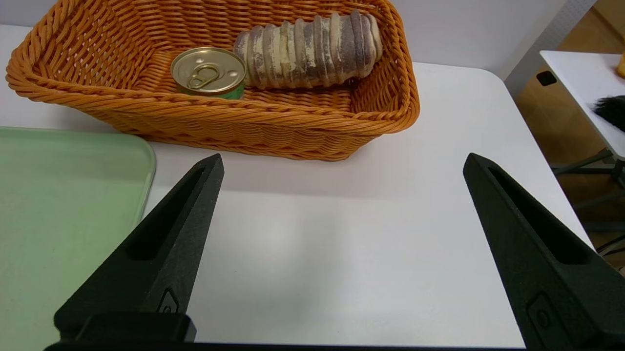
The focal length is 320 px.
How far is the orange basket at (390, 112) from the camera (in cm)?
23.1
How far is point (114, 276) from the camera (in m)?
0.072
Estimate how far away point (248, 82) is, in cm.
33.0
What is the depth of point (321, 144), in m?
0.279
